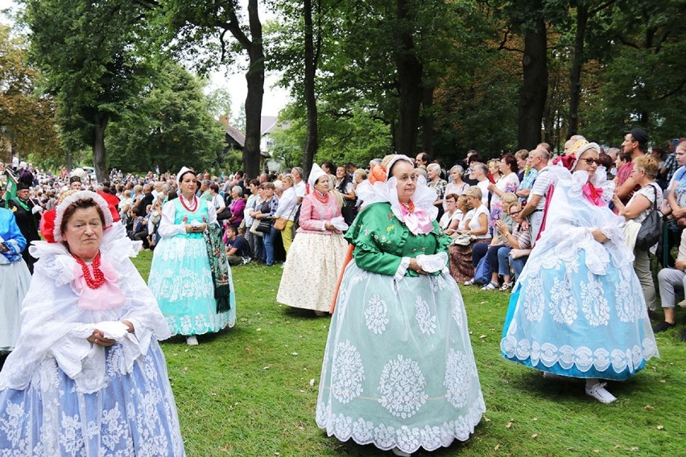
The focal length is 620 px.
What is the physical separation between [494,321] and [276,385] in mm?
3468

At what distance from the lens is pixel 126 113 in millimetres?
31297

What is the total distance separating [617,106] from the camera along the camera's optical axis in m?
18.9

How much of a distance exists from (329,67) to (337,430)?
19383mm

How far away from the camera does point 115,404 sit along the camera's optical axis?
3348 millimetres

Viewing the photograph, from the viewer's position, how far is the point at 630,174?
318 inches

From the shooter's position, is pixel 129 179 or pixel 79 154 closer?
pixel 129 179

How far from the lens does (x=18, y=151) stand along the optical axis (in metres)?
42.2

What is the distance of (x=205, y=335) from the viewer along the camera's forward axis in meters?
7.97

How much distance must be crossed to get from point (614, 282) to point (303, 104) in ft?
68.7

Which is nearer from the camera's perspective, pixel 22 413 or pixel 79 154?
pixel 22 413

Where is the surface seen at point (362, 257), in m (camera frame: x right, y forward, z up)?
(0.14, 4.49, -0.21)

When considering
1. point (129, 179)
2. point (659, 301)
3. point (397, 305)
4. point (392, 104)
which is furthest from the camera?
point (129, 179)

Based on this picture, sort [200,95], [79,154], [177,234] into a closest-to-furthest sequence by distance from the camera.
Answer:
[177,234]
[200,95]
[79,154]

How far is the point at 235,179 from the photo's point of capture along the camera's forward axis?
1923 centimetres

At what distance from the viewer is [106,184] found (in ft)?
73.1

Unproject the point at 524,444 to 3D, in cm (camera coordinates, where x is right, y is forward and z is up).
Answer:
(137, 466, -163)

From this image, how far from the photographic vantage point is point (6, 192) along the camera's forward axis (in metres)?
9.42

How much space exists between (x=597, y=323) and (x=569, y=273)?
462 mm

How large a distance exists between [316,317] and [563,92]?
2337 centimetres

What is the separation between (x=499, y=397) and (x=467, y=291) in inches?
180

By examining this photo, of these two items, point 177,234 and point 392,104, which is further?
point 392,104

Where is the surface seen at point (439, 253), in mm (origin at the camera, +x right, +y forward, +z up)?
(703, 4508, -185)
